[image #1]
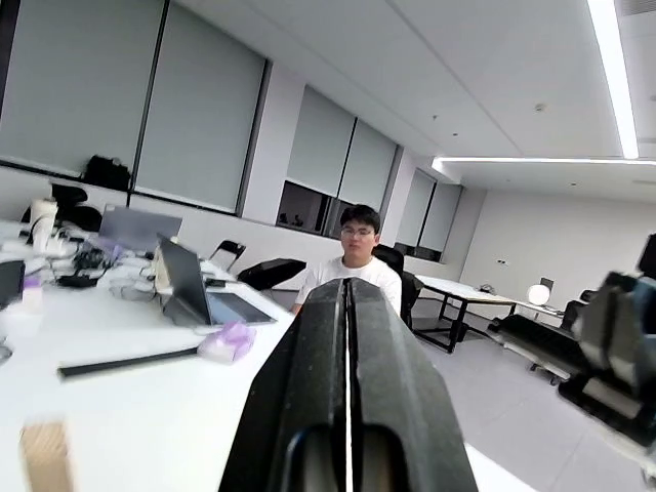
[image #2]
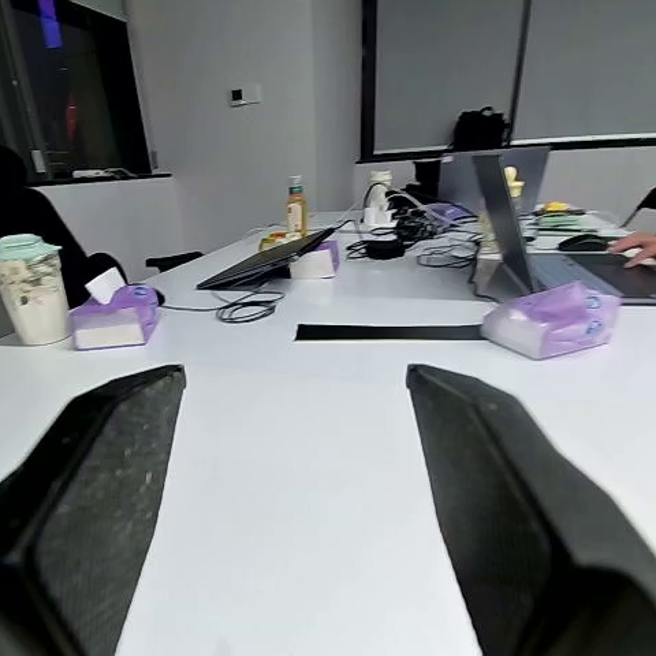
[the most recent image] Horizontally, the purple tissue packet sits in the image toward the right.
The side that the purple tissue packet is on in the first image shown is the left.
